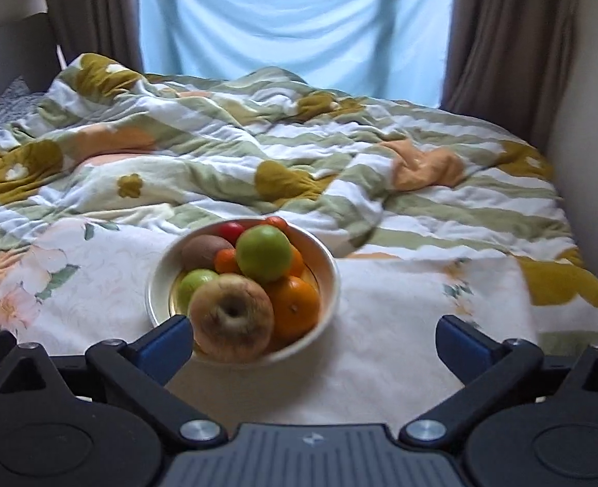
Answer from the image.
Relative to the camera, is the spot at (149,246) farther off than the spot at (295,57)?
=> No.
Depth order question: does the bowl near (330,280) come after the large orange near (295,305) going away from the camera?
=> Yes.
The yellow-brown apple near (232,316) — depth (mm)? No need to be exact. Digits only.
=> 292
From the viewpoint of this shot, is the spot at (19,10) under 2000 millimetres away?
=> Yes.
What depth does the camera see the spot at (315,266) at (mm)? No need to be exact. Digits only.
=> 418
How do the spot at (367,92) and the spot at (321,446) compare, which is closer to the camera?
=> spot at (321,446)
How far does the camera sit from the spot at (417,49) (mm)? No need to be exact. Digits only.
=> 1332
